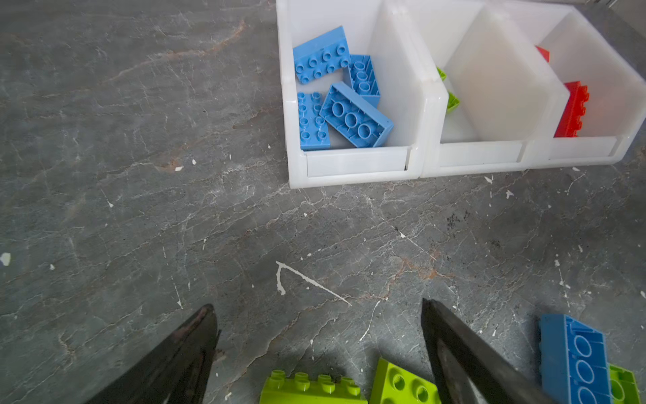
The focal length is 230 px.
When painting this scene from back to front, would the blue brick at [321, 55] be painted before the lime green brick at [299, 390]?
yes
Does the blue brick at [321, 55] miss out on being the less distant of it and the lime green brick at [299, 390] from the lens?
yes
